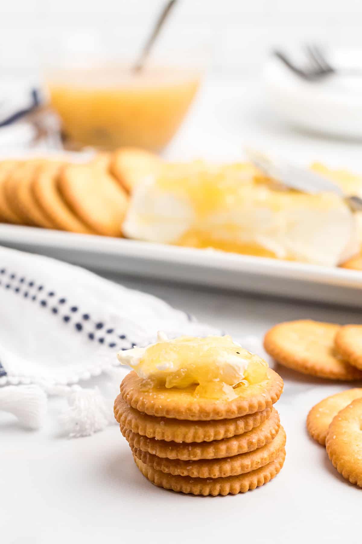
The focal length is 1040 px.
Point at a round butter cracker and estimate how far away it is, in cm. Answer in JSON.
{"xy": [199, 404], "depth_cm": 29.5}
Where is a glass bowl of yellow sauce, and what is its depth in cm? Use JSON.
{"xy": [121, 88], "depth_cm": 68.4}
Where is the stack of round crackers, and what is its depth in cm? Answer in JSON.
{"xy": [203, 435], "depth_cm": 29.5}
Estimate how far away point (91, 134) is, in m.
0.72
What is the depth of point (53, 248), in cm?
47.9
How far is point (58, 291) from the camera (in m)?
0.41
